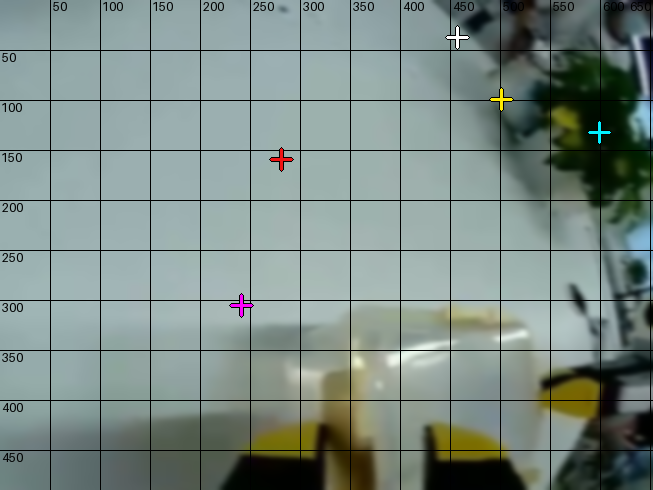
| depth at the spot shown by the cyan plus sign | 0.425 meters |
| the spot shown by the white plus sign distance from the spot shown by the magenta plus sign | 0.929 meters |
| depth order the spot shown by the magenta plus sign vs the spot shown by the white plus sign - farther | The spot shown by the white plus sign |
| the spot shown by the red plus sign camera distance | 0.229 meters |
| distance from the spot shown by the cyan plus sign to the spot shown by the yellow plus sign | 0.302 meters |
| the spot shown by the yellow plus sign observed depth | 0.680 meters |
